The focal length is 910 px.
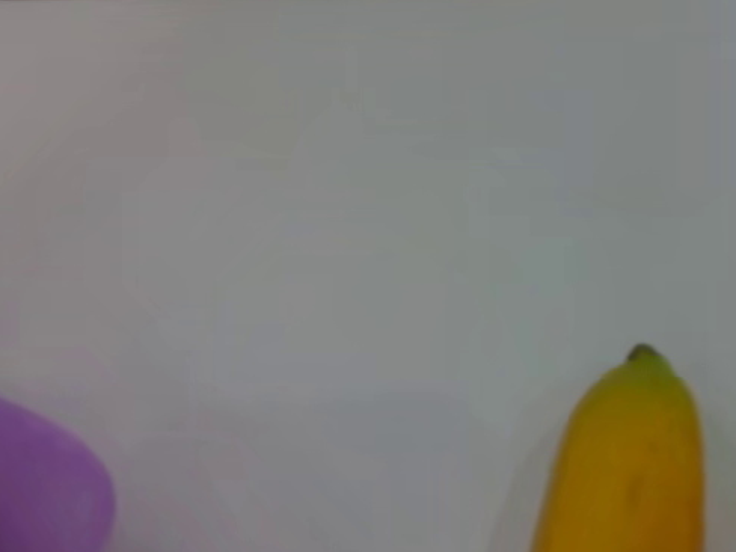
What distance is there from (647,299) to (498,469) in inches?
3.11

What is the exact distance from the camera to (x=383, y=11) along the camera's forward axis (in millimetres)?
456

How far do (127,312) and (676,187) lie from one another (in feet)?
0.643

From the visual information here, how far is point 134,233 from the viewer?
34.5 centimetres

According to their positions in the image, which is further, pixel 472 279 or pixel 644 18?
pixel 644 18

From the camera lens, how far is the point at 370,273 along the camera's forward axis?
31.1 cm

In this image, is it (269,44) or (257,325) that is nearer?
(257,325)

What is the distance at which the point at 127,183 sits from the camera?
37.2 cm

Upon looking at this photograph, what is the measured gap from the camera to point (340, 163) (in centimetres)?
36.2

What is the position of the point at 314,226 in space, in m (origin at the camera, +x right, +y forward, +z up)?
(-0.020, 0.334, 0.018)

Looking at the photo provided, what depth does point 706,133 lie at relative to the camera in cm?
34.4

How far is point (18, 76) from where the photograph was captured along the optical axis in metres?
0.455

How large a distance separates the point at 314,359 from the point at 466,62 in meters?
0.184

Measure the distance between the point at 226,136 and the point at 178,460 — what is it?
168mm

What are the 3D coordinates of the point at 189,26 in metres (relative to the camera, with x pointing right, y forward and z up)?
(-0.092, 0.472, 0.129)

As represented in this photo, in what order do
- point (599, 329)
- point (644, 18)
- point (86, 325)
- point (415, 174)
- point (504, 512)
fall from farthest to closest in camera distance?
point (644, 18)
point (415, 174)
point (86, 325)
point (599, 329)
point (504, 512)

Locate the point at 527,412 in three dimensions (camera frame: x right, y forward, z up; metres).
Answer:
(0.045, 0.258, -0.039)

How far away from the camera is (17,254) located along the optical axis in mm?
345

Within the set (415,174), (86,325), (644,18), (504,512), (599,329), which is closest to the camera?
(504,512)

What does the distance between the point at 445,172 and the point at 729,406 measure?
0.141 m

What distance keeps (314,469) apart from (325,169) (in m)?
0.143

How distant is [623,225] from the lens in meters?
0.311
